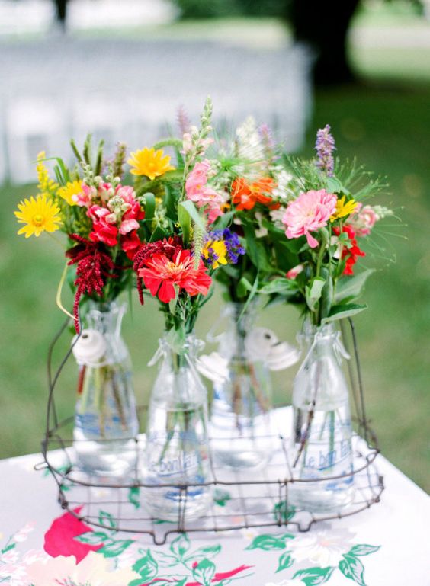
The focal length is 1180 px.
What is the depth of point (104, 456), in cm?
143.3
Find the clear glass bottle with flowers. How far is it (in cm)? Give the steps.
Position in the image: (181, 307)
Edges: (178, 520), (209, 100)
Span in pixels = √((209 − 178)² + (520 − 100)²) = 421 px
Actual span ≈ 46.6 cm
Distance from the camera = focal length × actual span ÷ span in pixels = 1180 × 46.6 ÷ 421 = 130.6 cm
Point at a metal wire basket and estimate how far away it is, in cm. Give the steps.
Position in the image: (223, 482)
Edges: (56, 482), (379, 475)
Span in pixels = √((379 − 56)² + (482 − 475)²) = 323 px
Actual span ≈ 38.5 cm
Distance from the camera = focal length × actual span ÷ span in pixels = 1180 × 38.5 ÷ 323 = 140.7 cm
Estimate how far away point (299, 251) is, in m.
1.317
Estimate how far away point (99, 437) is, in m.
1.420
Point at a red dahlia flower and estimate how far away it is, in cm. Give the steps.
Position in the image: (174, 275)
Edges: (137, 273), (210, 277)
Span in pixels = √((210 − 137)² + (277 − 273)²) = 73 px
Actual span ≈ 7.6 cm
Distance from the camera = focal length × actual span ÷ span in pixels = 1180 × 7.6 ÷ 73 = 122.8 cm
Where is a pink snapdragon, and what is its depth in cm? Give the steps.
Position in the image: (203, 191)
Edges: (194, 165), (214, 220)
Span in pixels = √((214 − 194)² + (220 − 165)²) = 59 px
Actual span ≈ 6.1 cm
Distance from the camera = focal length × actual span ÷ span in pixels = 1180 × 6.1 ÷ 59 = 122.0 cm
